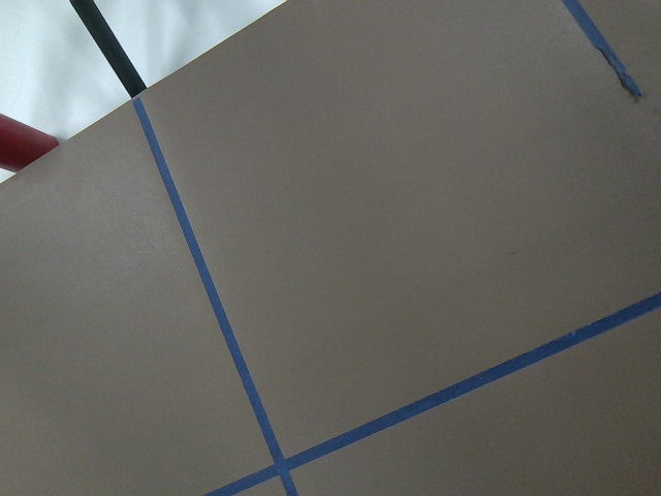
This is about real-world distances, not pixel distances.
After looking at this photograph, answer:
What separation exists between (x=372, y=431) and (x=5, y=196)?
47.3 cm

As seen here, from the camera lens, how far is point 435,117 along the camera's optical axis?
425mm

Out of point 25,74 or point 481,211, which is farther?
point 25,74

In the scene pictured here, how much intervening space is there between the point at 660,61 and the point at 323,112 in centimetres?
28.1

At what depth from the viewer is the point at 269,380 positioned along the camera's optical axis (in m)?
0.435

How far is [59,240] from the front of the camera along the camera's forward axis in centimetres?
51.2

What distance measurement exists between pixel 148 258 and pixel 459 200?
30.5cm

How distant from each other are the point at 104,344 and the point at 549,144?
455mm

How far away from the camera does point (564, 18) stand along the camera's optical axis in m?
0.407

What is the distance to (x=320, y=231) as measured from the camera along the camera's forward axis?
439 mm

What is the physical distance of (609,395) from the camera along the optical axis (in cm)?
36.4

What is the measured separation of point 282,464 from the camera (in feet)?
1.383

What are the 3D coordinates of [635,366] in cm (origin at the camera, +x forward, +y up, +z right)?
(36.2, -8.7, 23.1)

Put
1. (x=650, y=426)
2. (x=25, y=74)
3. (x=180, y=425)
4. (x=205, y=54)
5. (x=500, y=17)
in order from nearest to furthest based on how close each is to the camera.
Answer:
1. (x=650, y=426)
2. (x=500, y=17)
3. (x=180, y=425)
4. (x=205, y=54)
5. (x=25, y=74)

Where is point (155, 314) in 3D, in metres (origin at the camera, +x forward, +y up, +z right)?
(0.472, -0.063, -0.172)

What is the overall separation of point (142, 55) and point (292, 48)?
0.917 feet

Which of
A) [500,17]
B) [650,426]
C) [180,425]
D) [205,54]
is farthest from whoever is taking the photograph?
[205,54]

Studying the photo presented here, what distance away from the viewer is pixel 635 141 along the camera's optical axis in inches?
15.00

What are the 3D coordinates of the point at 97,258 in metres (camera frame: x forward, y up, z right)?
(0.497, -0.008, -0.241)

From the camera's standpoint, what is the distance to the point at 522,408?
37.9cm

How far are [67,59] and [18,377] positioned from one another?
0.436 metres

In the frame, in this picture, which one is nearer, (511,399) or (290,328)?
(511,399)

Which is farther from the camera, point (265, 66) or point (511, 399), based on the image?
point (265, 66)
